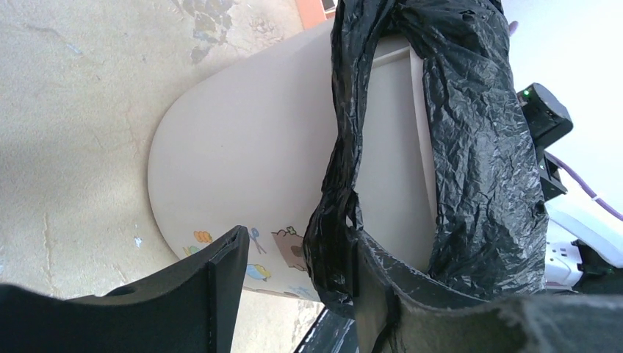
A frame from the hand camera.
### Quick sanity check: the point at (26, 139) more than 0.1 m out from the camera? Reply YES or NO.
YES

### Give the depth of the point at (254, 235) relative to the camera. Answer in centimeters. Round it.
18

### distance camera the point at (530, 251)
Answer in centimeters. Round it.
13

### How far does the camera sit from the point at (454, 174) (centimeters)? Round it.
12

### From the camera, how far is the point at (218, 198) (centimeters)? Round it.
19

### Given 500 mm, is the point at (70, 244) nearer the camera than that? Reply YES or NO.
YES

